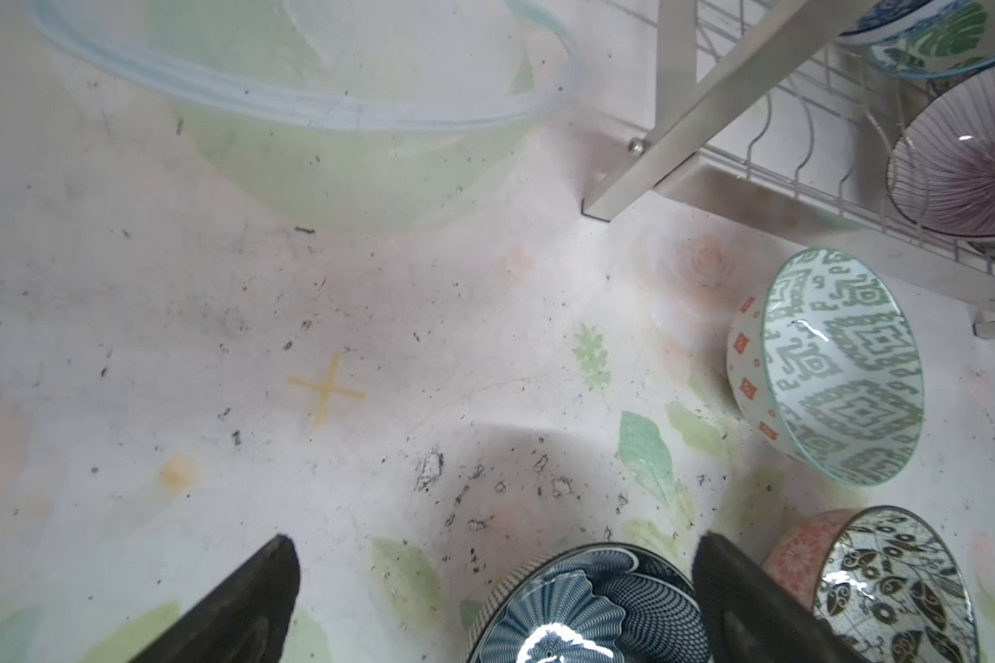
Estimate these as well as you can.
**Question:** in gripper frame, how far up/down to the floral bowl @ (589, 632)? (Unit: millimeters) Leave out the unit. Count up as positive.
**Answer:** -115

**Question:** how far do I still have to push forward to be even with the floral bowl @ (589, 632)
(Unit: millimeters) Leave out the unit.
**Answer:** 49

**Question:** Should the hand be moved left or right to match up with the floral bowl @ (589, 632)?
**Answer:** right

